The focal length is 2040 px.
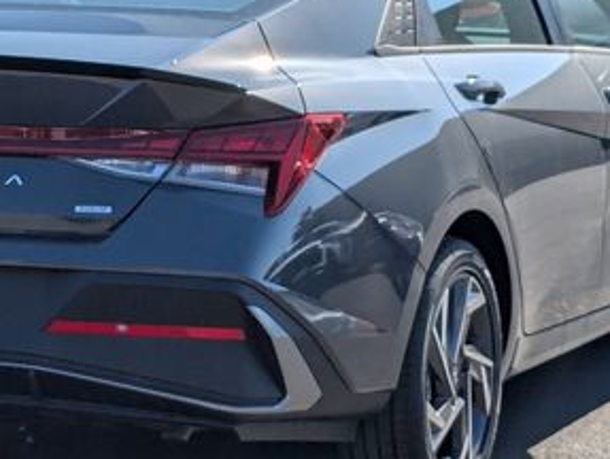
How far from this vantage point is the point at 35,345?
4.25 metres

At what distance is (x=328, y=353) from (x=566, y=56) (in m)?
1.77

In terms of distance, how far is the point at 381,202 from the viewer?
4.53 meters

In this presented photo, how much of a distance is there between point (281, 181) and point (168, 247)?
0.28 m

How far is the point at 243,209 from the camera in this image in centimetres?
423

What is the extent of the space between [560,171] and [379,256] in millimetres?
1170

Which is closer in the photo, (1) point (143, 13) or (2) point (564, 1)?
(1) point (143, 13)

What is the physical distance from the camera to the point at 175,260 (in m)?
4.18

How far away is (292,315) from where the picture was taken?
4275mm

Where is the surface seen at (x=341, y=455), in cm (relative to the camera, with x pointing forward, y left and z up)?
(484, -8, -53)

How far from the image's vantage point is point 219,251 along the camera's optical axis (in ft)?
13.7

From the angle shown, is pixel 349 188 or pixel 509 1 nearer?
pixel 349 188

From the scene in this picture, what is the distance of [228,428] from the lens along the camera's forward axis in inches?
168

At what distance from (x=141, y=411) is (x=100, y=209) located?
431 millimetres

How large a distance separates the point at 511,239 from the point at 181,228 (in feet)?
4.20

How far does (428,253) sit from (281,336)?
1.92 feet

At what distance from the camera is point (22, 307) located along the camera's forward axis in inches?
168

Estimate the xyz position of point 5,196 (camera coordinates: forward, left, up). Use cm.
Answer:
(427, 63, 7)

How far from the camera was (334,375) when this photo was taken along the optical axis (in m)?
4.40

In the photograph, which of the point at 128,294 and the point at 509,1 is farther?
the point at 509,1

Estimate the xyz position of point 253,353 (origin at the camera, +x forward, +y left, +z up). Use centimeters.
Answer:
(425, 11, -26)
